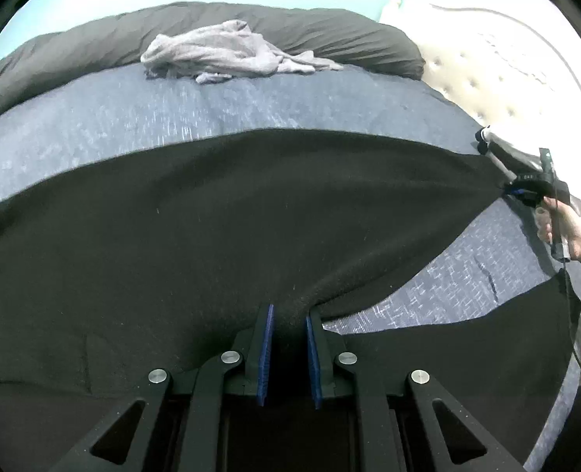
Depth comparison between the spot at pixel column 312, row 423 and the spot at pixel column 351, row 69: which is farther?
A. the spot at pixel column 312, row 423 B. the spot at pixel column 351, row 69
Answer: B.
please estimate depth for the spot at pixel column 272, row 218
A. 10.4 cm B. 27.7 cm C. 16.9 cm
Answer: C.
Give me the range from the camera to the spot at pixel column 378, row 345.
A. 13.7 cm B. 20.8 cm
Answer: A.
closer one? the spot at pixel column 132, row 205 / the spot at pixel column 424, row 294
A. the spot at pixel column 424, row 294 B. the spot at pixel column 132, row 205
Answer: B.
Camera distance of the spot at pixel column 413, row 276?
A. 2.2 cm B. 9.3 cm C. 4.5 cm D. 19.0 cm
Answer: D.
